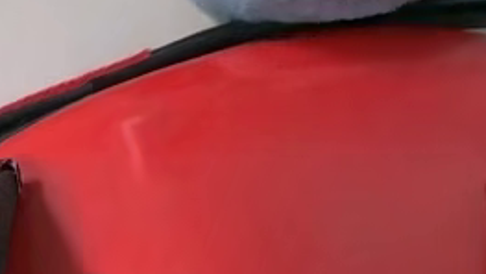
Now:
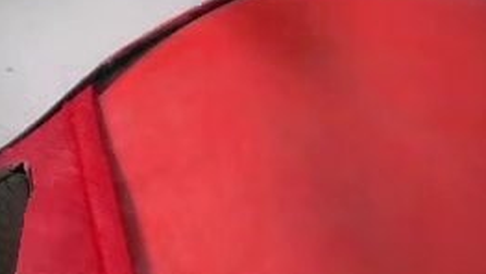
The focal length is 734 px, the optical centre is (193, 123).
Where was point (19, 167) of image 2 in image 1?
on the gripper
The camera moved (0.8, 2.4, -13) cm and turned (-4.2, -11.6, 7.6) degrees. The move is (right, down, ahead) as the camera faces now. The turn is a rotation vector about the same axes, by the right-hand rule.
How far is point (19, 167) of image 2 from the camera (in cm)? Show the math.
In image 1: it moves with the camera, so can't triangulate
Depth by eye ≈ 10.7 cm
